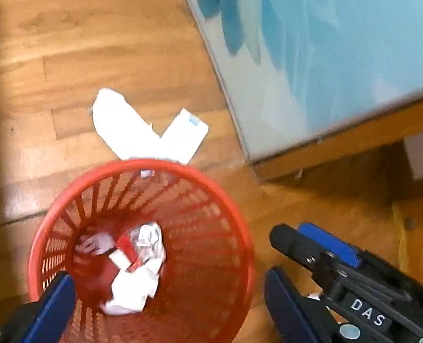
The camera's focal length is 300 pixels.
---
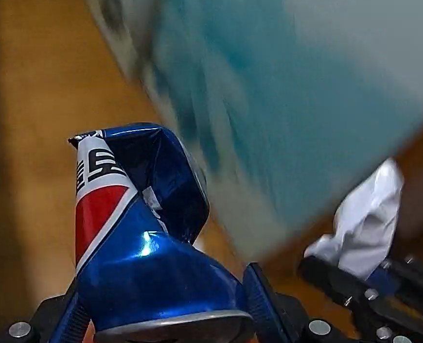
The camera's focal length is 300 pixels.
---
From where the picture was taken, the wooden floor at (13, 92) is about 80.4 centimetres away.
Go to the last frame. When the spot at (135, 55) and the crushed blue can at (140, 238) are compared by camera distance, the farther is the spot at (135, 55).
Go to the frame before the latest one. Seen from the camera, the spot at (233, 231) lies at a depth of 38.6 centimetres.
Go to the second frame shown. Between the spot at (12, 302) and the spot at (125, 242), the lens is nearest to the spot at (125, 242).
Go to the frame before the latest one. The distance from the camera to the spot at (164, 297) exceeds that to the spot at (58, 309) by 42.6 centimetres.
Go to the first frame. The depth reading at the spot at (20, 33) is 51.8 centimetres.
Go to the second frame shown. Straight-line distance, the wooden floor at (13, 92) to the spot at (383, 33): 100.2 centimetres.
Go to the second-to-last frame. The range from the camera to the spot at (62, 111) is 53.6 centimetres.
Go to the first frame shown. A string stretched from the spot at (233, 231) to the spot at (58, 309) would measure 31.2 centimetres.
